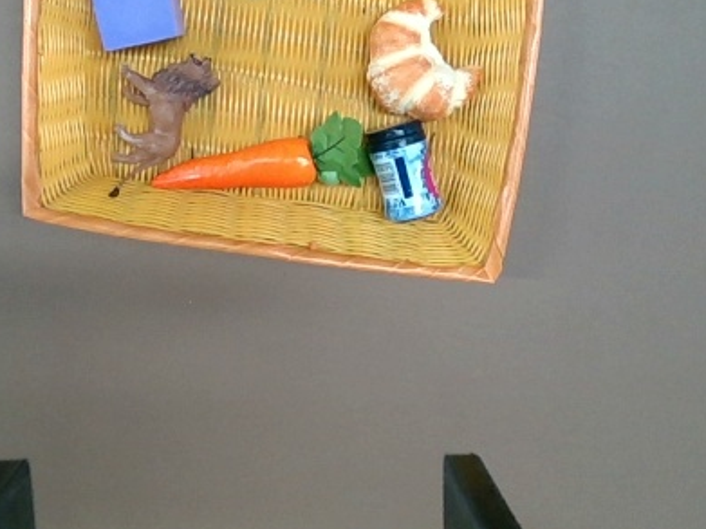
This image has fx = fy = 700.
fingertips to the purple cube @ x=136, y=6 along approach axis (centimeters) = 40.0
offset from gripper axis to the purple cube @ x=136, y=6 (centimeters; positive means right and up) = (-10.3, 17.4)
